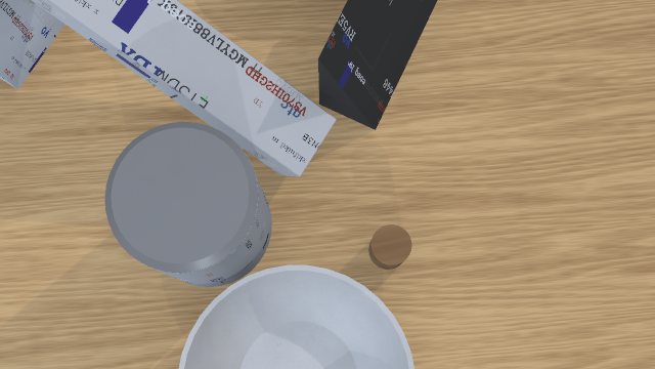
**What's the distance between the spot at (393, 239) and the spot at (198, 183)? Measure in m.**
0.130

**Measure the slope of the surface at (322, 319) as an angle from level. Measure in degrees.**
36

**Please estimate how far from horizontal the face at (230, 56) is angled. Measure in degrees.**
25

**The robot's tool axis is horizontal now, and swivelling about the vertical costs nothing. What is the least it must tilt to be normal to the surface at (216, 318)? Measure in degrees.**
28

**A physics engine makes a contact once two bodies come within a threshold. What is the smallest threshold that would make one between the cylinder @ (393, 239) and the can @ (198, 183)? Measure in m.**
0.059

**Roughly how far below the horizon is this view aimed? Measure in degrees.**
79

